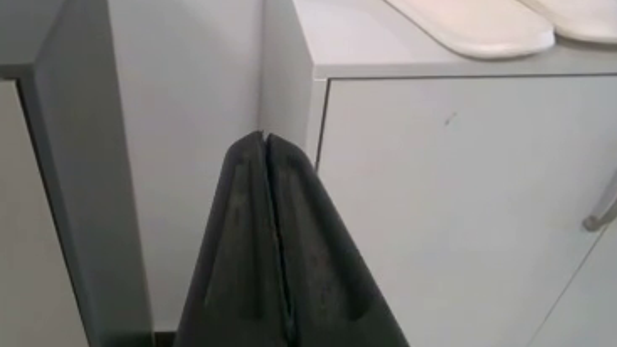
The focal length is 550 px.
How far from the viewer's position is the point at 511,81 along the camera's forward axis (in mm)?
368

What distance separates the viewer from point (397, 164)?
39.9 cm

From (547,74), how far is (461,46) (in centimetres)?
6.2

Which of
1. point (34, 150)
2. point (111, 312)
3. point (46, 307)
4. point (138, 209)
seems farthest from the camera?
point (138, 209)

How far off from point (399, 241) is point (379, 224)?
0.03m

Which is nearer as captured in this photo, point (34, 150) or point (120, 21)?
point (34, 150)

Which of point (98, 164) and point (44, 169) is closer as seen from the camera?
point (44, 169)

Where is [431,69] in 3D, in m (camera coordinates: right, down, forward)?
(0.072, -0.062, 0.353)

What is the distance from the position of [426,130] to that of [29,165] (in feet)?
0.87

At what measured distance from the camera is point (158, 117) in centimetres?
67.4

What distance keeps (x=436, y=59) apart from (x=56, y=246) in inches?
11.73

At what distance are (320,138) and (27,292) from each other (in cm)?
27.3

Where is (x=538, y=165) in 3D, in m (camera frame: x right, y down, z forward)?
(0.160, -0.005, 0.423)

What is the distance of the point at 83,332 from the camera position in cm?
47.2

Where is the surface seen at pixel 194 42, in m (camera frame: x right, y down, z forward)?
(-0.130, -0.147, 0.616)

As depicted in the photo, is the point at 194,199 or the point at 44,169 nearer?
the point at 44,169

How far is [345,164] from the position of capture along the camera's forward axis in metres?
0.39

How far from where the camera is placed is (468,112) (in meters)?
0.38

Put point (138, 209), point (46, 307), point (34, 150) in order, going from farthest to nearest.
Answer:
point (138, 209) → point (46, 307) → point (34, 150)

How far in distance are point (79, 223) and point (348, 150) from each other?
8.43 inches

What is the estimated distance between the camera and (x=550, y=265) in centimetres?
50.3

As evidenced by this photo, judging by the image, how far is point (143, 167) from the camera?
719 mm

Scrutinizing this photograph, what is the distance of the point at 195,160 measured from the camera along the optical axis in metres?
0.72
